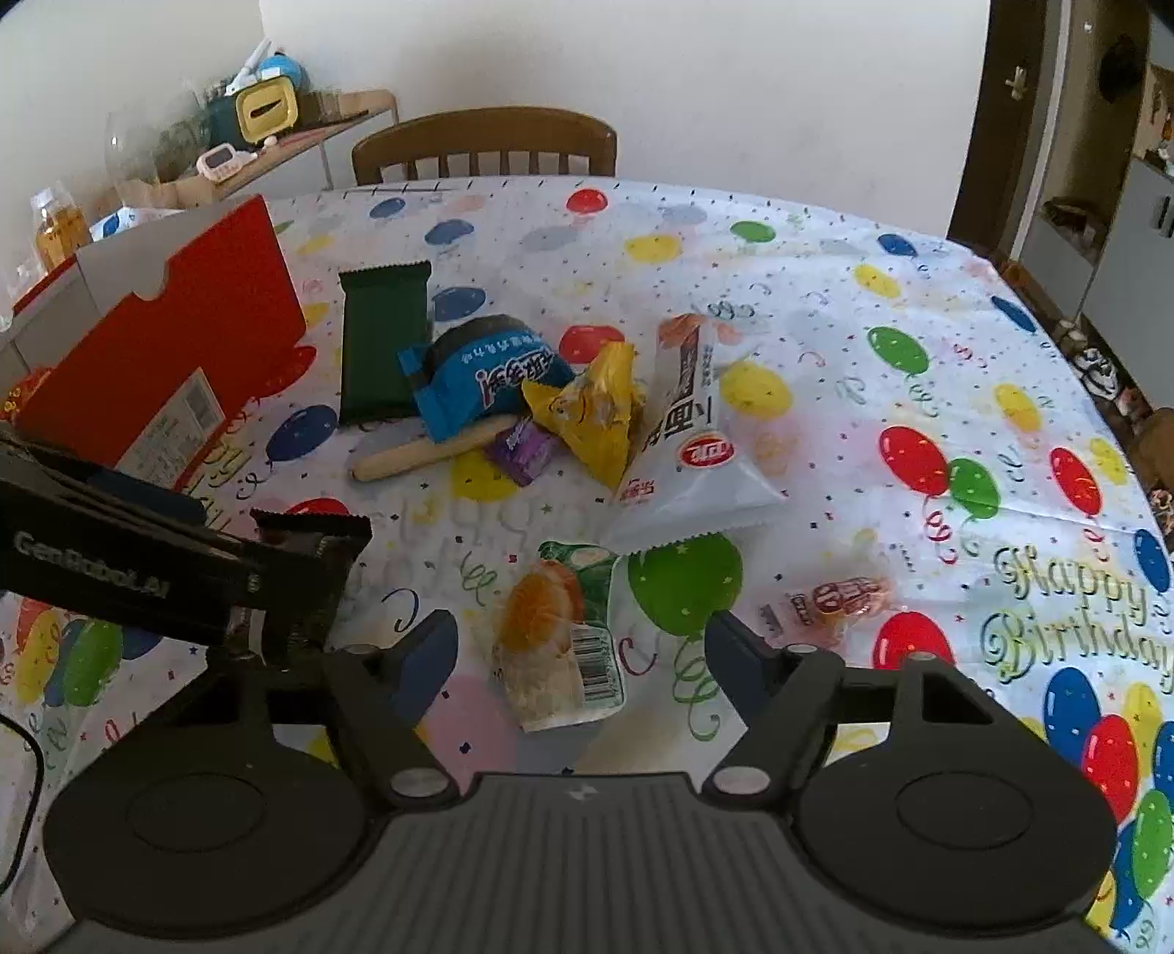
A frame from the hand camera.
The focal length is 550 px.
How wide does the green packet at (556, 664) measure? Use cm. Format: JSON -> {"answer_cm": 3.4}
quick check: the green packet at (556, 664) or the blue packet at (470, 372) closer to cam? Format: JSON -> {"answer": "green packet"}
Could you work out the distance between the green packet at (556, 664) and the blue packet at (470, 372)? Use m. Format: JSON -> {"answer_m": 0.138}
